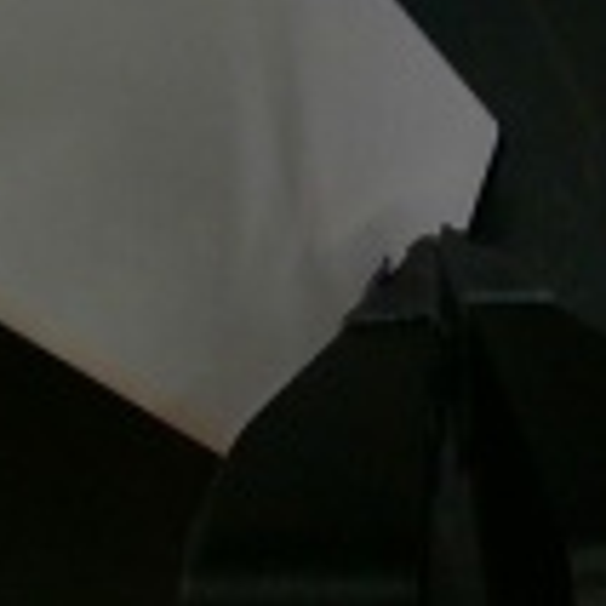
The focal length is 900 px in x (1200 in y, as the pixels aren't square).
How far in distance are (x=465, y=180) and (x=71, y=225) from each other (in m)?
0.092

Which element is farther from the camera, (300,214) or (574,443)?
(300,214)

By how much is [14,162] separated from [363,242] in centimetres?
7.0

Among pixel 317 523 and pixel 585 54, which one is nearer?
pixel 317 523

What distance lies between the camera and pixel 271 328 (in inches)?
6.41

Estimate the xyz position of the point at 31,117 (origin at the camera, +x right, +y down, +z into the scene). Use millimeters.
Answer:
(-38, -20, 129)

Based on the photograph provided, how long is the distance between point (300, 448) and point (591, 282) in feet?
0.463

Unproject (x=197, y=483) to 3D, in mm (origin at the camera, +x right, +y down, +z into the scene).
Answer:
(-25, 32, 224)

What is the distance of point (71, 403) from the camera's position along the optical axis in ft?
0.771

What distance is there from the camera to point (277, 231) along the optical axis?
0.530 feet

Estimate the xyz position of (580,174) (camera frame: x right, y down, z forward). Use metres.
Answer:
(0.068, -0.024, 0.215)

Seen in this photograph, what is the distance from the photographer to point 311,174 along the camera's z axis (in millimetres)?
166

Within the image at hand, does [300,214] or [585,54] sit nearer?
[300,214]

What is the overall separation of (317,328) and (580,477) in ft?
0.305

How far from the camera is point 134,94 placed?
0.139 m

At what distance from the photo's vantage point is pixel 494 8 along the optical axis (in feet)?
0.750

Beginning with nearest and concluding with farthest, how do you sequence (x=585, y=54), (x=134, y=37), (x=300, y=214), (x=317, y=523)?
(x=317, y=523), (x=134, y=37), (x=300, y=214), (x=585, y=54)

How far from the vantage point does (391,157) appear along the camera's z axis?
17.9 centimetres

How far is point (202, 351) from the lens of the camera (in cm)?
15.4

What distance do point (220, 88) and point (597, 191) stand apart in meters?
0.107

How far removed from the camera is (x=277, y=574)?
0.075 meters

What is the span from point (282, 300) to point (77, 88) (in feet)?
0.159

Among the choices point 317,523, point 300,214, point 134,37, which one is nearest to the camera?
point 317,523
